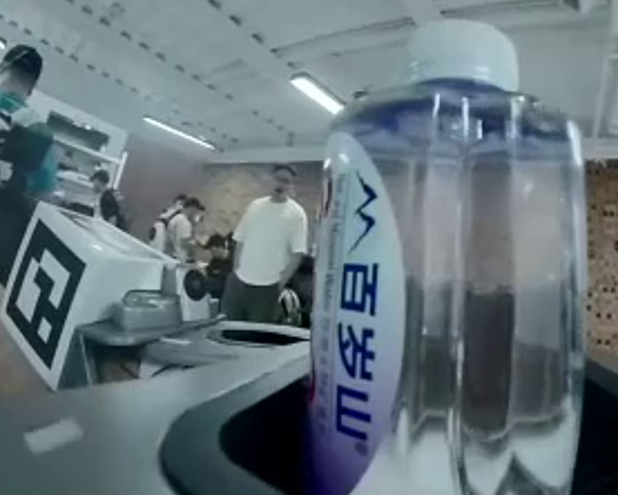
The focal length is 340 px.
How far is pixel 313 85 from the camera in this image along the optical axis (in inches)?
108.93

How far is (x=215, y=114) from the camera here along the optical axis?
17.522ft

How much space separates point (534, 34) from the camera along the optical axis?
1.728 metres

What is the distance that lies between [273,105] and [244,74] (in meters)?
0.777

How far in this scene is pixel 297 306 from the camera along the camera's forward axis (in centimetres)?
343.3

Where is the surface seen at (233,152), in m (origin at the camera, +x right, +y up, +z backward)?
(-1.383, 1.608, -6.130)

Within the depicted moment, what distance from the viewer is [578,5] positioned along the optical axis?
1.045 meters

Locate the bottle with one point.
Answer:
(449, 346)

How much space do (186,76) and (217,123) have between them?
1557mm

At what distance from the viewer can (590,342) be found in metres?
2.366

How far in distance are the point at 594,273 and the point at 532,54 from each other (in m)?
2.124

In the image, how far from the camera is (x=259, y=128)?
17.984 feet

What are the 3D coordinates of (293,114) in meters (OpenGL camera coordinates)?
(-0.292, 1.807, -4.653)

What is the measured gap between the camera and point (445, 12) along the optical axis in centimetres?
189.0
